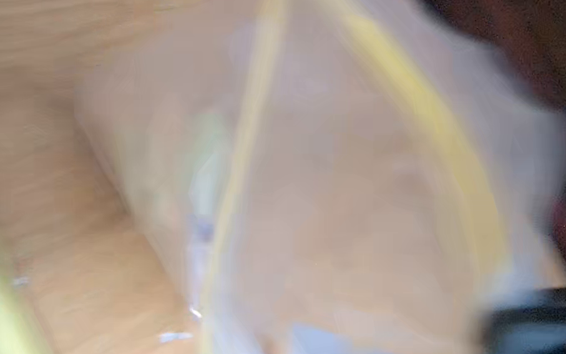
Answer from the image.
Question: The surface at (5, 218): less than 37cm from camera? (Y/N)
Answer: Y

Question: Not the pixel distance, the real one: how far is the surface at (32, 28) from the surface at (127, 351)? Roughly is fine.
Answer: 20cm

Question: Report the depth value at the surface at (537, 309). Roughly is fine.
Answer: 12cm

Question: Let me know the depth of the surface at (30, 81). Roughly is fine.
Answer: 24cm

